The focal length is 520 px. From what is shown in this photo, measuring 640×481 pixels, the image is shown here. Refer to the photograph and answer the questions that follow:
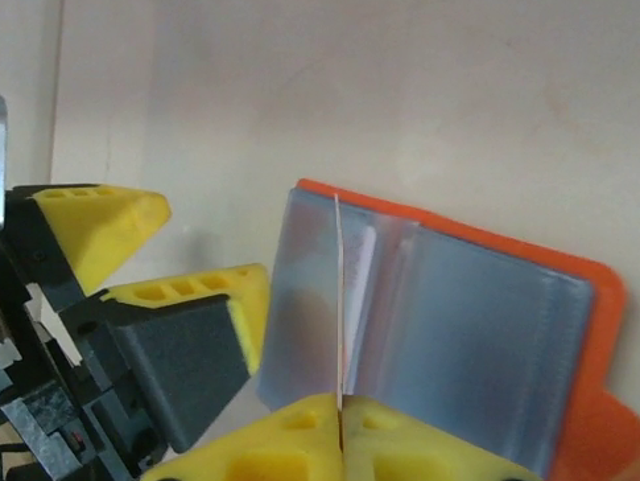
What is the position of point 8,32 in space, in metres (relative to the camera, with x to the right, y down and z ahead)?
(-0.358, -0.240, 0.599)

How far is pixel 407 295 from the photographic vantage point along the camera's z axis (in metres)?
0.179

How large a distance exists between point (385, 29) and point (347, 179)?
0.059m

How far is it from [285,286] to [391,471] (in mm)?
164

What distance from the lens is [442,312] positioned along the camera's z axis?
0.167m

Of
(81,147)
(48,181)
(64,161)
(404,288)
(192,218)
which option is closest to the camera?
(404,288)

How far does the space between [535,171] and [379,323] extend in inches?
2.99

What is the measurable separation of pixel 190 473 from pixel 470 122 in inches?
5.38

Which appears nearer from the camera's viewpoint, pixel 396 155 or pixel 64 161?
pixel 396 155

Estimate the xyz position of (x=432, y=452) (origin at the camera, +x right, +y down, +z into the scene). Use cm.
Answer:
(1.6, 2.9, 7.1)

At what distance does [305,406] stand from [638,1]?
0.128 m

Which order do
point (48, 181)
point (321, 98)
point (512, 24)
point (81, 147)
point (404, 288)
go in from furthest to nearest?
1. point (48, 181)
2. point (81, 147)
3. point (321, 98)
4. point (404, 288)
5. point (512, 24)

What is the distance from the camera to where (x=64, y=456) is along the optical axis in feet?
0.575

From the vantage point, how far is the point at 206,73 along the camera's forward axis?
30.9 cm

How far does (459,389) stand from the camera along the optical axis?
0.526ft

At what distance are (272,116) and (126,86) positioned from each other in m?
0.219

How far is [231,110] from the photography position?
0.284 meters

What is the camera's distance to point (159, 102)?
36.3cm

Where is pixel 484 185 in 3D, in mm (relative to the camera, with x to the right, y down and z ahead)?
(52, -17, 161)

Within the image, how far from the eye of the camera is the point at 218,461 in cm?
6.9

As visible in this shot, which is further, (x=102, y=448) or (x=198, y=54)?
(x=198, y=54)

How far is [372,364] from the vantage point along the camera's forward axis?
190 millimetres
